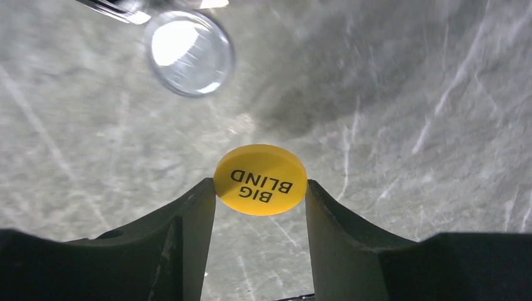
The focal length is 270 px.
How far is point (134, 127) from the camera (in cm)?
19.6
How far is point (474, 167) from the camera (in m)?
0.183
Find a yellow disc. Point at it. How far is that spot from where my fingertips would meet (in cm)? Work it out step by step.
Where the fingertips would meet: at (260, 183), depth ~ 14.9 cm
Yellow disc: at (259, 174), depth ~ 13.7 cm
Forward = object depth - fingertip depth = 13.7 - 14.9 = -1.2 cm
Right of the fingertips ~ 0.0 cm
Down from the fingertips ~ -0.6 cm
Straight-line distance = sqrt(forward**2 + right**2 + down**2) = sqrt((-1.2)**2 + 0.0**2 + (-0.6)**2) = 1.3 cm
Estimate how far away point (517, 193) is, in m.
0.190
